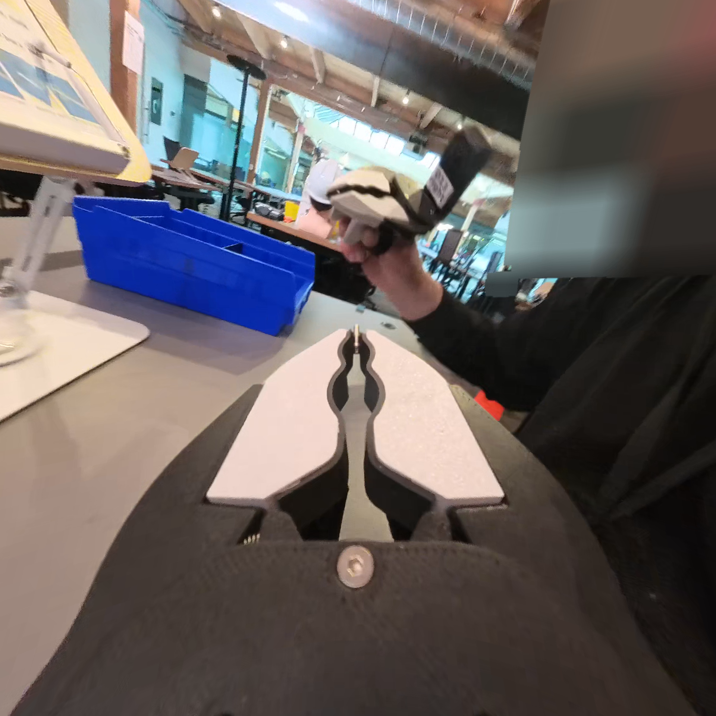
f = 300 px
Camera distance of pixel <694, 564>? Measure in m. about 0.168 m
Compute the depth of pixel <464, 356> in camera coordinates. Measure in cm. about 49.6 cm
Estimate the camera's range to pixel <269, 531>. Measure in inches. about 2.2 in
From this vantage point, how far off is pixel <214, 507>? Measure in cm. about 6.1 cm
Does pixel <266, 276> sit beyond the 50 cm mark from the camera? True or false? false
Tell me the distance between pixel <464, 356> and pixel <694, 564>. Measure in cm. about 34.9 cm
